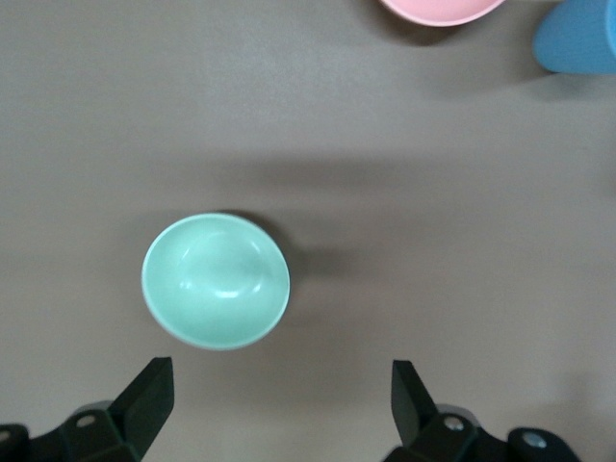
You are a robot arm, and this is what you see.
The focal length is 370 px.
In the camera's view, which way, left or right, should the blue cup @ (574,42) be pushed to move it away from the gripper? right
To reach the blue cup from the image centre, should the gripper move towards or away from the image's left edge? away from
